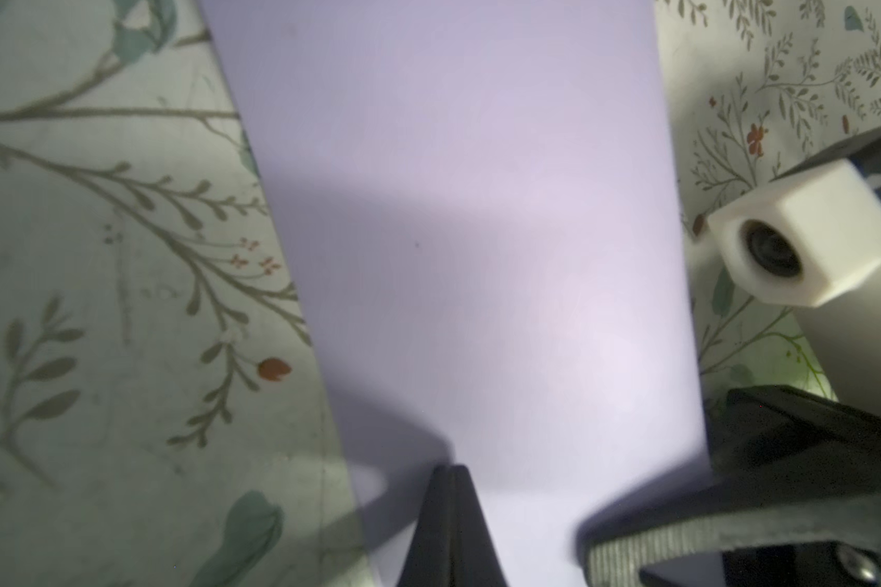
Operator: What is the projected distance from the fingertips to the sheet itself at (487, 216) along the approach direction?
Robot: 0.021 metres
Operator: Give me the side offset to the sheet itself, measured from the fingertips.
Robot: 0.010 metres to the right
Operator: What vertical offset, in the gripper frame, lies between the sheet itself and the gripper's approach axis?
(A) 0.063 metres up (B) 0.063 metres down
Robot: A
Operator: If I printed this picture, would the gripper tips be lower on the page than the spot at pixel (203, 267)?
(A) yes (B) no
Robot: A
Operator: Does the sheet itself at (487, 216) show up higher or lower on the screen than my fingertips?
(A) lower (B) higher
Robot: B
